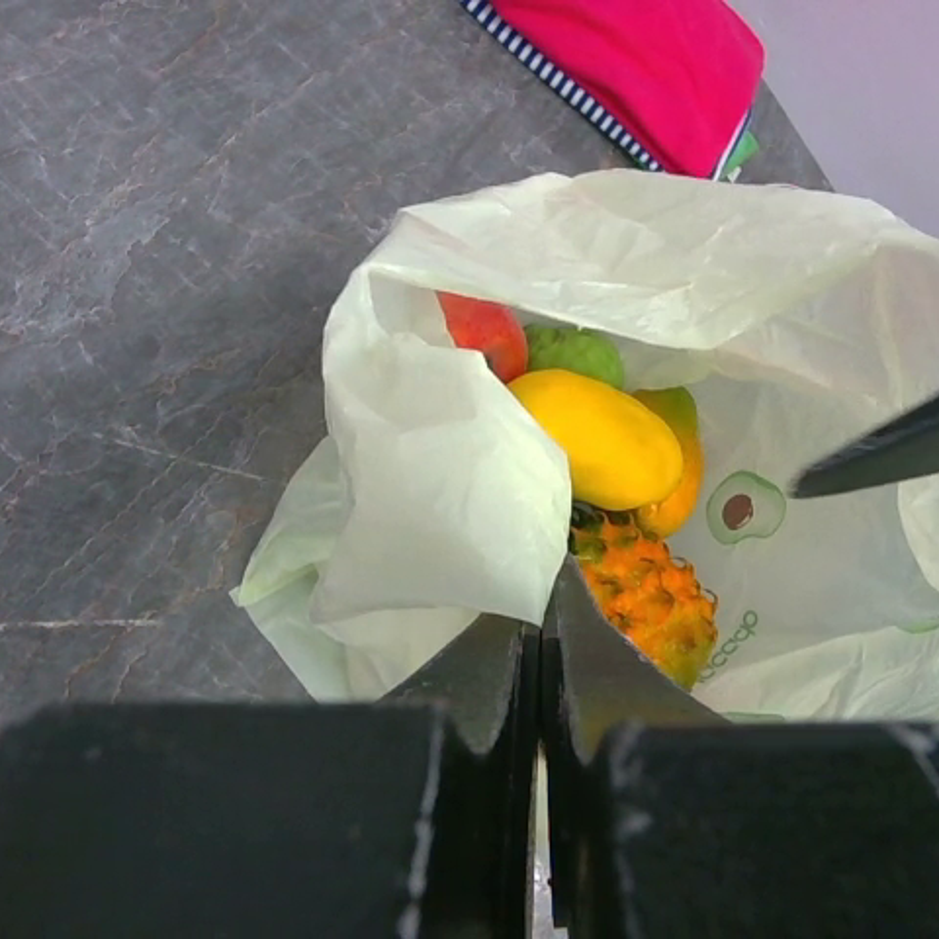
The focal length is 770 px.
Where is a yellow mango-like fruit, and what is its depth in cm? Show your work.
Position in the image: (625, 454)
Opposite edges: (568, 372), (647, 503)
Size in the image = √((647 - 568)² + (503 - 372)²) = 153 px
Real size ≈ 7.7 cm
Distance = focal length × real size / size in the image = 770 × 7.7 / 153 = 38.8 cm
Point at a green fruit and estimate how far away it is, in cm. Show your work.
Position in the image: (576, 351)
Opposite edges: (529, 344), (621, 363)
Size in the image = √((621 - 529)² + (363 - 344)²) = 94 px
Real size ≈ 4.9 cm
Distance = focal length × real size / size in the image = 770 × 4.9 / 94 = 40.1 cm
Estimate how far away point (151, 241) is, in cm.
38.4
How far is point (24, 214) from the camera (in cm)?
35.6
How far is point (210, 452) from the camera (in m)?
0.375
